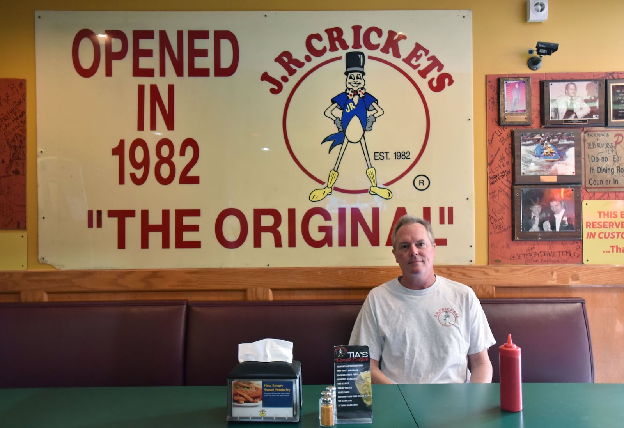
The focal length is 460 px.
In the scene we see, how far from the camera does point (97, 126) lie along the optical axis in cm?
261

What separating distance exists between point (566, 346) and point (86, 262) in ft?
8.50

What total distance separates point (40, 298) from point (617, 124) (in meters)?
3.39

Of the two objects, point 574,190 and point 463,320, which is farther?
point 574,190

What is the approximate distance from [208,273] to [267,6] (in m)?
1.56

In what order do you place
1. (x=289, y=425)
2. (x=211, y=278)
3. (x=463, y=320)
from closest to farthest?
1. (x=289, y=425)
2. (x=463, y=320)
3. (x=211, y=278)

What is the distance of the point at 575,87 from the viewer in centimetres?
262

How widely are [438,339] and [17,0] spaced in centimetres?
292

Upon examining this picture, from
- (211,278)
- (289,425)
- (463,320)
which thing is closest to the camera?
(289,425)

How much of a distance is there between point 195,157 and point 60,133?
78 cm

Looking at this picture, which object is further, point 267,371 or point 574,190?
point 574,190

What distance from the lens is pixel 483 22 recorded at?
2652 mm

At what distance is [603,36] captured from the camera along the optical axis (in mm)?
2635

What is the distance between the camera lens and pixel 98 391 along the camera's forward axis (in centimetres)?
158

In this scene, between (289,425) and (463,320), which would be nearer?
(289,425)

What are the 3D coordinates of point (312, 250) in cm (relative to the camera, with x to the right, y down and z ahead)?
(0, 21, 261)

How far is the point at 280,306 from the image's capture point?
2.41m

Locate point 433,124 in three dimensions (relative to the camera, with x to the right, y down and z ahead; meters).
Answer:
(0.69, -0.51, 2.63)

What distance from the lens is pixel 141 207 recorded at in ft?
8.54

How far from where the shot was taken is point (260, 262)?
2.61 m

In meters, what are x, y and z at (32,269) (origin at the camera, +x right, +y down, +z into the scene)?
(-1.58, 0.32, 2.60)

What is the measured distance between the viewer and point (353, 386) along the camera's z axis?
1331 mm

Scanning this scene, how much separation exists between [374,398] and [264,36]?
204 cm
